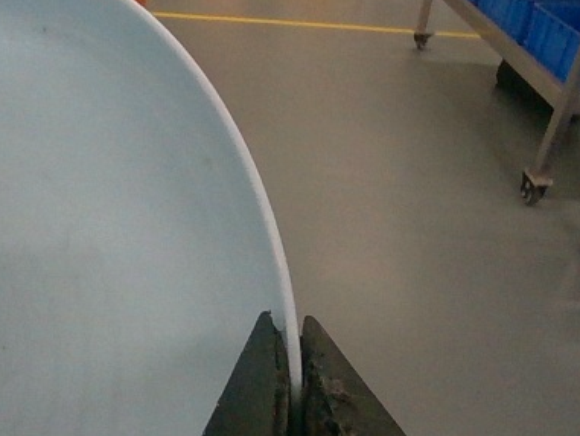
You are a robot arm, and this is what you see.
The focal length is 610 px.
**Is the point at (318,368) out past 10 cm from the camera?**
nope

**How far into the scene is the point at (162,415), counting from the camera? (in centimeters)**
It's 11.0 cm away.

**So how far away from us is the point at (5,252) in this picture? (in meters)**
That's 0.127 m.

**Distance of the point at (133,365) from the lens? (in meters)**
0.115 m, roughly.

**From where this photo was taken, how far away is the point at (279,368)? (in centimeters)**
Somewhere near 8.4 cm.

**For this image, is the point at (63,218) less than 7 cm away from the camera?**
nope

